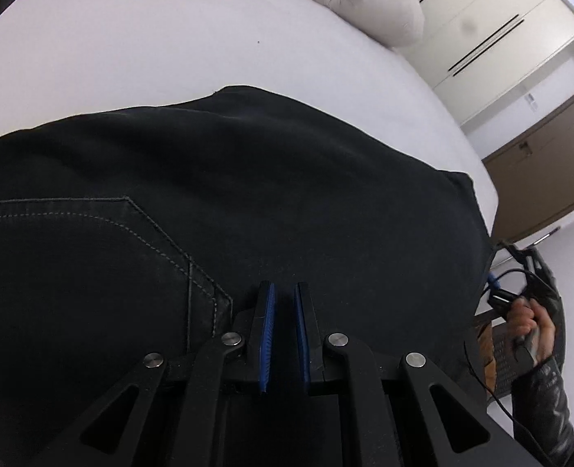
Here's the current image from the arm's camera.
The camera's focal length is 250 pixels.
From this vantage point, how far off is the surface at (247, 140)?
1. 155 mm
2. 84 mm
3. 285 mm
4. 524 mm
1
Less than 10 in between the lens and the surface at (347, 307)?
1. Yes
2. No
1
